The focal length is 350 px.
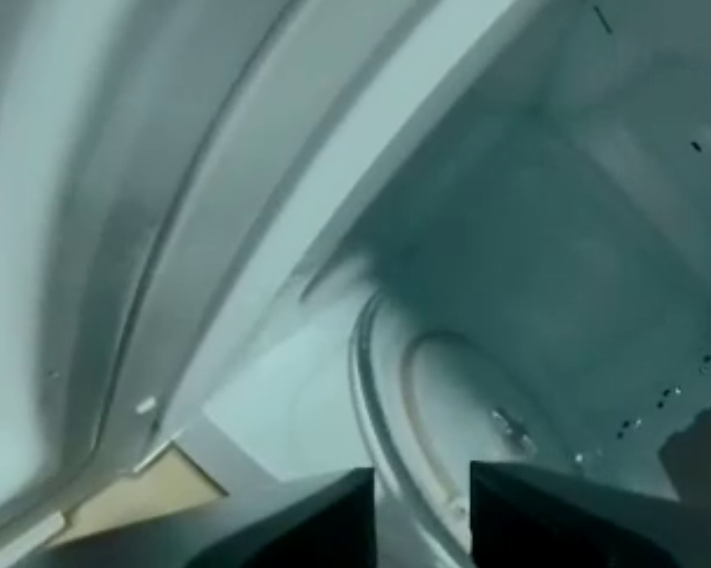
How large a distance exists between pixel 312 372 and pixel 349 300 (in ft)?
0.226

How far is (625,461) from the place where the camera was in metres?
0.219

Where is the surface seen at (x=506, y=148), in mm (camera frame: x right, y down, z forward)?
(114, -108, 248)

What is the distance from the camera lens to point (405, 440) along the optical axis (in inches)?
6.18

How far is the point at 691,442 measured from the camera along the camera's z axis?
0.180 m

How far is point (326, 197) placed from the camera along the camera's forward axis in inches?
3.24

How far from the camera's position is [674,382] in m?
0.214

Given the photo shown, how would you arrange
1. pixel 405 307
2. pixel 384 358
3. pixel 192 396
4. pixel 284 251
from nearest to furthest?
pixel 284 251, pixel 192 396, pixel 384 358, pixel 405 307

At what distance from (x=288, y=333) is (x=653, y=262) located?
0.275 meters

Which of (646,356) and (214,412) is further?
(646,356)

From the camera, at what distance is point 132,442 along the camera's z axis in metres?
0.109

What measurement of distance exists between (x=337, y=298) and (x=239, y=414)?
9.8 cm

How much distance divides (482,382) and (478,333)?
0.051 m

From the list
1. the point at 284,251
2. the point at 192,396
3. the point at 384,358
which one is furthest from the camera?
the point at 384,358

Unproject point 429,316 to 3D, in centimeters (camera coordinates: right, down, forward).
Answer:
(5.6, 2.6, 26.8)

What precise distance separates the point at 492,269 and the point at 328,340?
162 millimetres

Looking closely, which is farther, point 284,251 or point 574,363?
point 574,363

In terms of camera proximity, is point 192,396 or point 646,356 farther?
point 646,356

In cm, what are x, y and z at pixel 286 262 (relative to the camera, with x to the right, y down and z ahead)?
(-1.8, -0.6, 9.4)

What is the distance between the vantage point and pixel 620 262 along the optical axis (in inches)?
9.09

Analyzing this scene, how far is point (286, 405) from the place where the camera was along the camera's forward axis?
0.448 ft

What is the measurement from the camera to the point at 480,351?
0.897ft

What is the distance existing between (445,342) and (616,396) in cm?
16.0
